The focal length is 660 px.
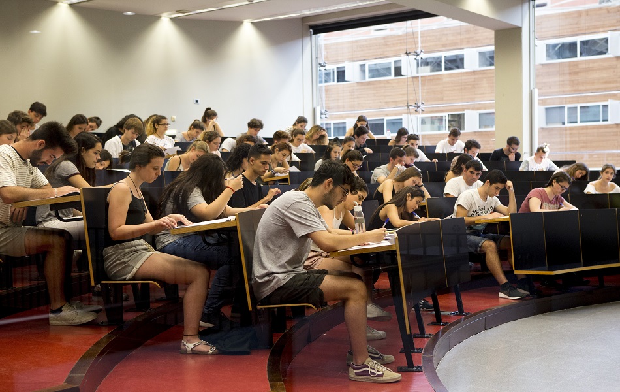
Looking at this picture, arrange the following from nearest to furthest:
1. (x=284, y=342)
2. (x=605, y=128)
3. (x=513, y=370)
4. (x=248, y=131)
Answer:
(x=284, y=342), (x=513, y=370), (x=248, y=131), (x=605, y=128)

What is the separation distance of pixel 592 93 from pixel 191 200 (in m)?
9.11

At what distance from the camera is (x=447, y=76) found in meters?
12.8

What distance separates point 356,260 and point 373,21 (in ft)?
34.9

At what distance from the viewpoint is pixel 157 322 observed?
276 cm

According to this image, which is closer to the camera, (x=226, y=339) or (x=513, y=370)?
(x=226, y=339)

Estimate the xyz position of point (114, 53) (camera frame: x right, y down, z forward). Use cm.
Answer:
(-152, -111, 511)

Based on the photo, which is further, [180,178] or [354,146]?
[354,146]

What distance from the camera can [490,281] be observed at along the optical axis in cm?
478

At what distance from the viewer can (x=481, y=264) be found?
4723mm

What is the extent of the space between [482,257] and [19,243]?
3356mm

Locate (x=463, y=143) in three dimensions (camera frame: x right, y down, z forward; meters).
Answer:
(2.48, -0.85, 10.65)

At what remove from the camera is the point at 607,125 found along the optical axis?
420 inches

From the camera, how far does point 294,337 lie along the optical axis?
2889 millimetres

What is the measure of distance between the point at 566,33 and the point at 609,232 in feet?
21.6

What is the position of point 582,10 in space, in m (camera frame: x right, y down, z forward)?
(4.41, -3.01, 10.63)

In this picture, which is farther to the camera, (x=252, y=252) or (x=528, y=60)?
(x=528, y=60)

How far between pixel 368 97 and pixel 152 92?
521 centimetres

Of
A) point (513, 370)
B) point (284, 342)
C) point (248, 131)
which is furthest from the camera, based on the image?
point (248, 131)

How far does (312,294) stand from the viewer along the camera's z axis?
2.90 metres

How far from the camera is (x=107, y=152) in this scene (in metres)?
3.63

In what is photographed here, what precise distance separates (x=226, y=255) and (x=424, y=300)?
106 cm

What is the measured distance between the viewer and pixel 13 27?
212 cm
